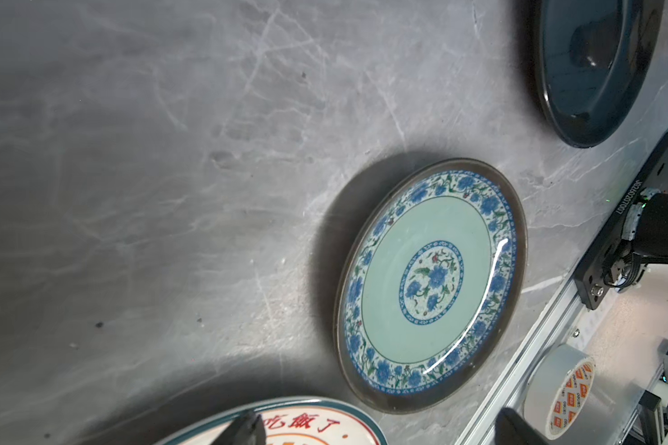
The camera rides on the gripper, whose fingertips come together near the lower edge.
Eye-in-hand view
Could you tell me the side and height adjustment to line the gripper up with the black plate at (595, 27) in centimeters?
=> right 15.5 cm, up 12.6 cm
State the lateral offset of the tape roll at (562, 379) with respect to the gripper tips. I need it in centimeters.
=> right 18.2 cm
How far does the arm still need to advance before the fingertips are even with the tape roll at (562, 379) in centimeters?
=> 15.0 cm
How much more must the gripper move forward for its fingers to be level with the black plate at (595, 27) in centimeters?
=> 19.3 cm
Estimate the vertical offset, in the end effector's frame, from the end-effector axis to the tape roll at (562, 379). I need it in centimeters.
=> down 14.8 cm
